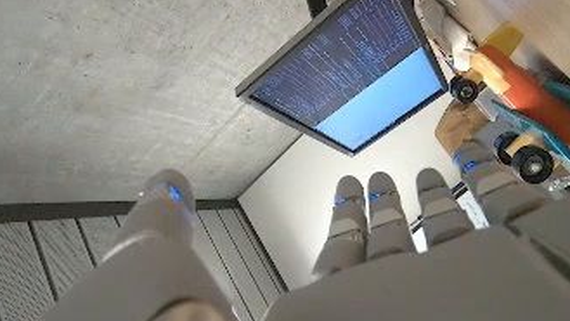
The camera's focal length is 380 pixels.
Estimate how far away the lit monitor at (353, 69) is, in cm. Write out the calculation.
Real span ≈ 35.8 cm
Edges: (281, 118), (418, 25)
Apparent span = √((418 − 281)² + (118 − 25)²) = 166 px
Distance = focal length × real span ÷ apparent span = 380 × 35.8 ÷ 166 = 82.0 cm
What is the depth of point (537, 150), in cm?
66.7
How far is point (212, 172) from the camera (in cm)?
229.6
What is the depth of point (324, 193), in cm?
249.4
